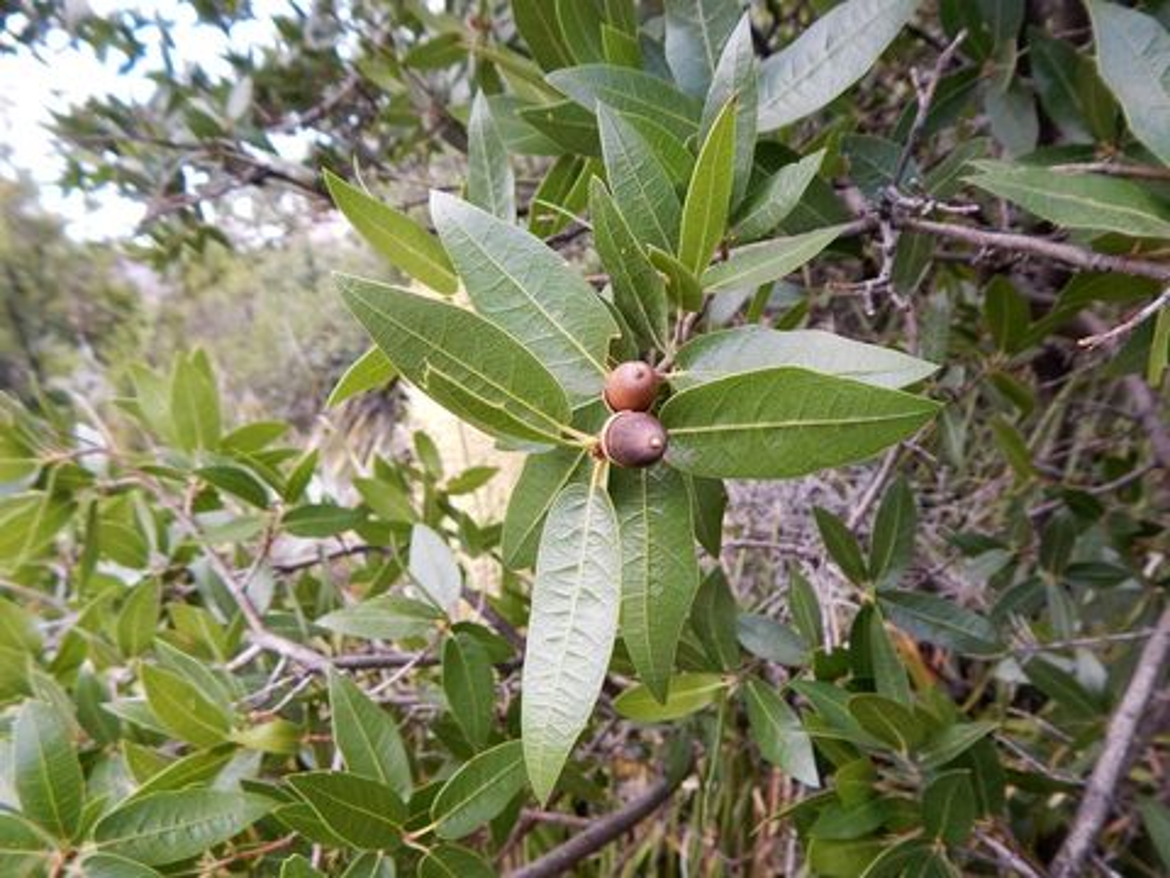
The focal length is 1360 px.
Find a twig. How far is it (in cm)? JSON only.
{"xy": [925, 106], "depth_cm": 46.3}
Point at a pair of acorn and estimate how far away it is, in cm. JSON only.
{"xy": [632, 415], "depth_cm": 33.7}
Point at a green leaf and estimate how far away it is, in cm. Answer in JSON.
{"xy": [569, 628], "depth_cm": 33.0}
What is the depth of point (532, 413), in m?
0.34
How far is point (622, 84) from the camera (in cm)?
43.7
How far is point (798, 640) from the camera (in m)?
0.59
